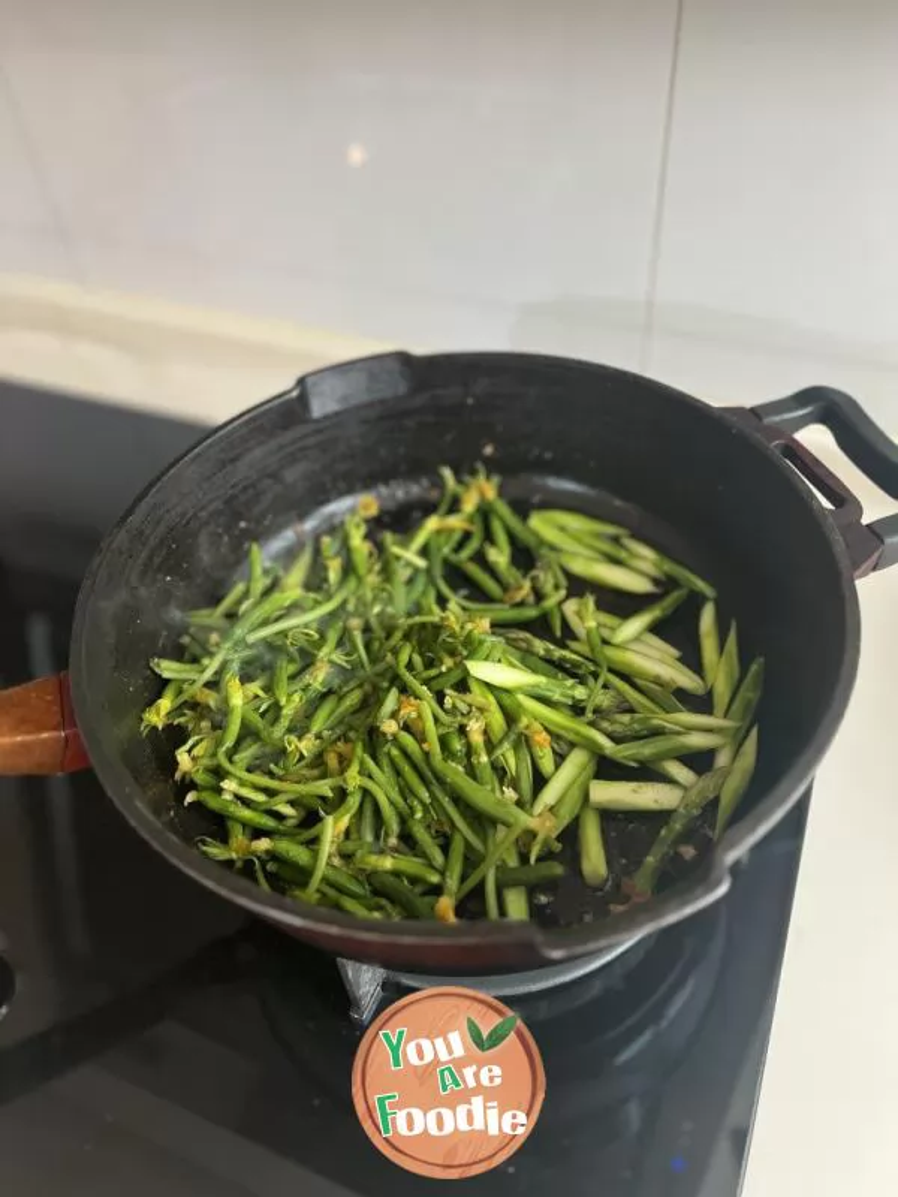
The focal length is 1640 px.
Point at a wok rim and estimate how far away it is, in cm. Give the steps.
Pixel: (470, 932)
Edge pixels: (99, 777), (841, 717)
Size in pixels = √((841 − 99)² + (777 − 717)²) = 744 px
Actual size ≈ 24.6 cm
Distance from the camera = focal length × actual size ÷ size in pixels = 1640 × 24.6 ÷ 744 = 54.2 cm
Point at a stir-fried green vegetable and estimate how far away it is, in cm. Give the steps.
Pixel: (458, 711)
Edge pixels: (144, 729), (759, 689)
Size in pixels = √((759 − 144)² + (729 − 689)²) = 616 px
Actual size ≈ 26.2 cm
Distance from the camera = focal length × actual size ÷ size in pixels = 1640 × 26.2 ÷ 616 = 69.8 cm
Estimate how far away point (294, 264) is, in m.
0.848
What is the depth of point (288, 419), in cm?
74.5
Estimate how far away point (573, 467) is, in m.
0.795
